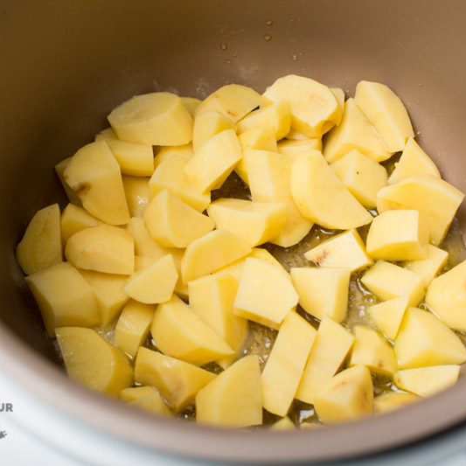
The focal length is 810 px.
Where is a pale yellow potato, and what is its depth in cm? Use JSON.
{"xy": [287, 364], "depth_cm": 27.8}
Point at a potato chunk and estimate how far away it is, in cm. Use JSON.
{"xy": [93, 360], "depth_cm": 27.5}
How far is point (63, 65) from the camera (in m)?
0.312
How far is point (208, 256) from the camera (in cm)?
29.8
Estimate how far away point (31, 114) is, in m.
0.306
